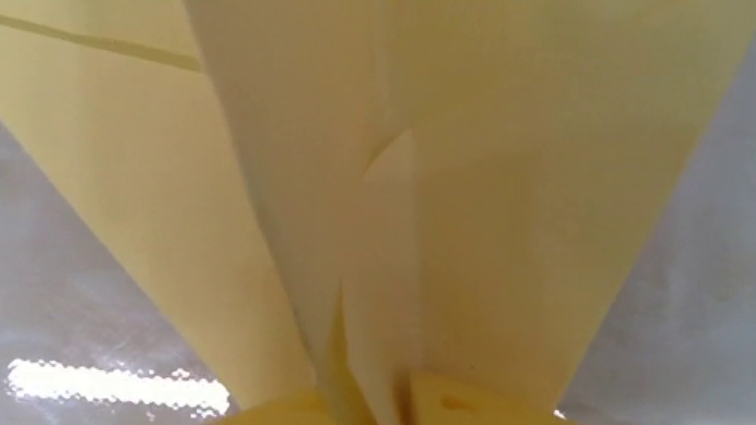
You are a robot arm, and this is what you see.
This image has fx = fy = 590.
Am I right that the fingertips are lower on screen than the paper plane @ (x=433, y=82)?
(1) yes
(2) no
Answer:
(1)
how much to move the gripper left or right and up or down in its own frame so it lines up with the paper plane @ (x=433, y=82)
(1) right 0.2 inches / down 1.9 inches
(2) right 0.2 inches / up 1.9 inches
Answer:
(2)
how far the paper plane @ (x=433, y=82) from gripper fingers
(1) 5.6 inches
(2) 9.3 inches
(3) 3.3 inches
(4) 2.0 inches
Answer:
(4)
